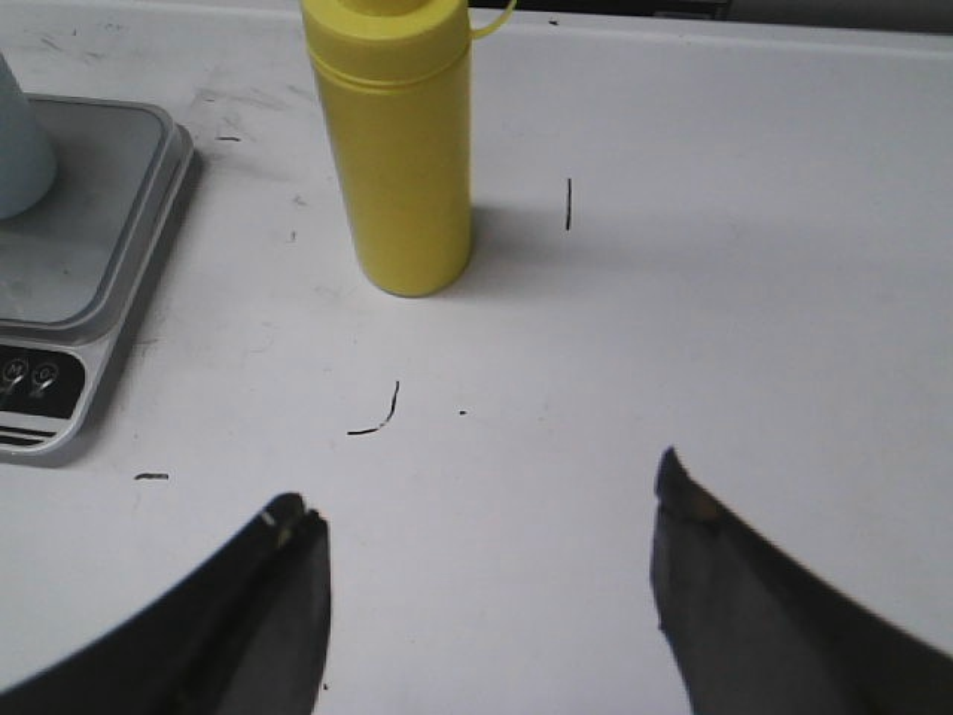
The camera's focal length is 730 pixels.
From where the fingers are now, what move reaches the bottle at 389,58? Give all three directions.
Options: left by 3.3 centimeters, up by 7.3 centimeters, forward by 17.7 centimeters | right by 3.3 centimeters, down by 7.3 centimeters, forward by 17.7 centimeters | left by 3.3 centimeters, down by 7.3 centimeters, forward by 17.7 centimeters | right by 3.3 centimeters, up by 7.3 centimeters, forward by 17.7 centimeters
left by 3.3 centimeters, up by 7.3 centimeters, forward by 17.7 centimeters
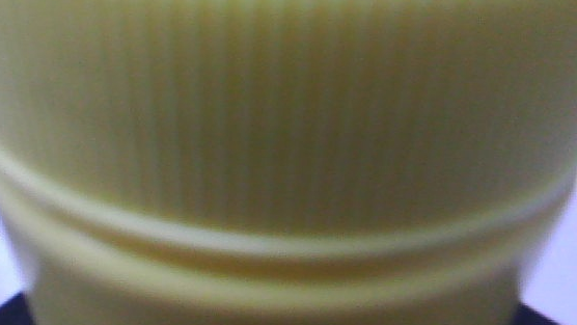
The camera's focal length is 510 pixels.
From where the fingers are now, what move reaches the cup? Give all three directions.
Options: right by 0.2 centimeters, down by 4.7 centimeters, back by 3.4 centimeters | right by 0.2 centimeters, up by 4.7 centimeters, back by 3.4 centimeters
right by 0.2 centimeters, up by 4.7 centimeters, back by 3.4 centimeters
